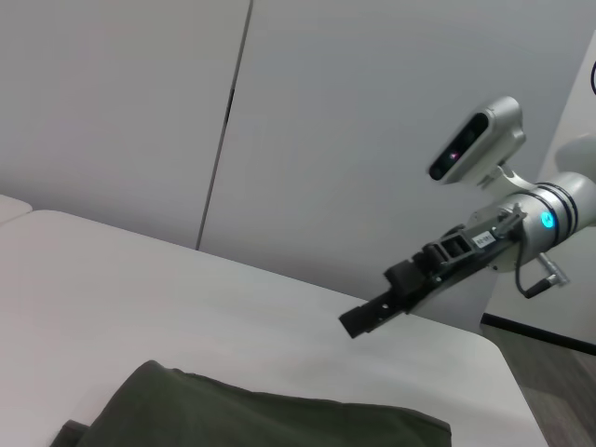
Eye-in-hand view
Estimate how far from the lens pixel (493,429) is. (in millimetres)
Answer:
498
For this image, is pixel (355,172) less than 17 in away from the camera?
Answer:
no
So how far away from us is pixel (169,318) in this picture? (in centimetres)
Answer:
53.6
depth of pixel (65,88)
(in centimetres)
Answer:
72.6
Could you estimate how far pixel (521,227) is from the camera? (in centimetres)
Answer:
43.7
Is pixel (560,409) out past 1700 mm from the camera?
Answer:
yes
